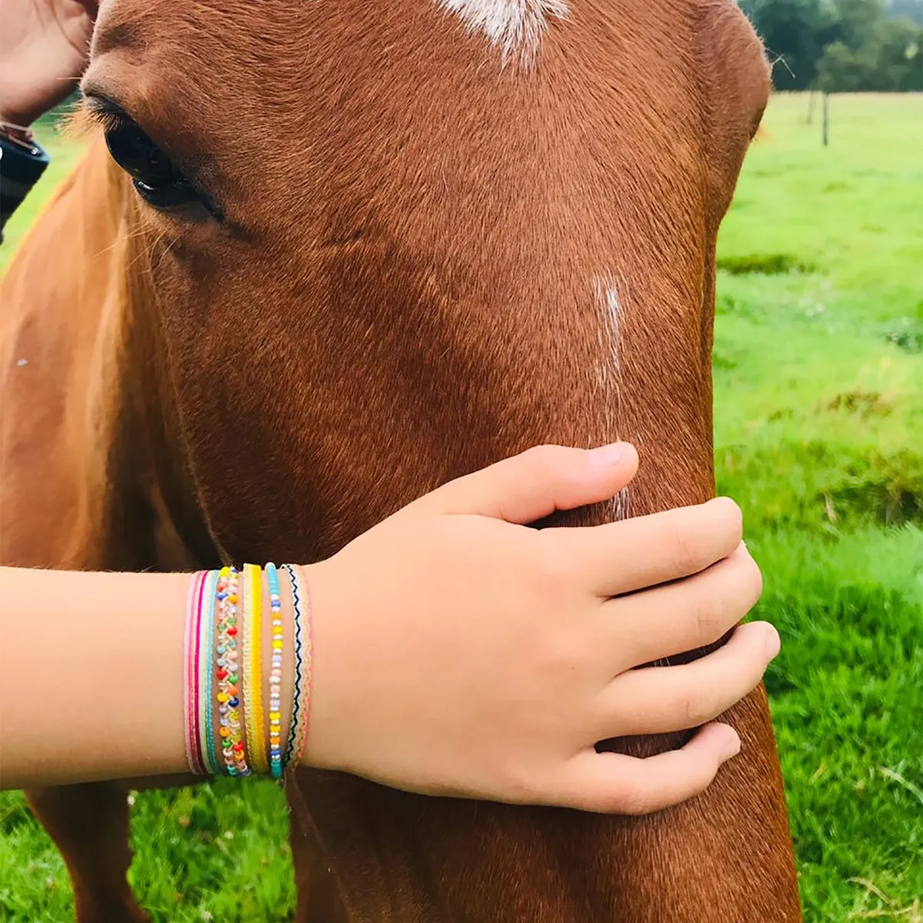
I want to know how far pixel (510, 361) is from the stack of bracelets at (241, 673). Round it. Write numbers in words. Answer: eleven centimetres
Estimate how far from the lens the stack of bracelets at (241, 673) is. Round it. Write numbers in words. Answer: thirty-eight centimetres
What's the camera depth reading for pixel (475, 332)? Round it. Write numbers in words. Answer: forty centimetres
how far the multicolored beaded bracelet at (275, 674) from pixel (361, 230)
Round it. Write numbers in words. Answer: thirteen centimetres
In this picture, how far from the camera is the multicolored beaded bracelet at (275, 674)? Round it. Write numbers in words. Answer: thirty-seven centimetres
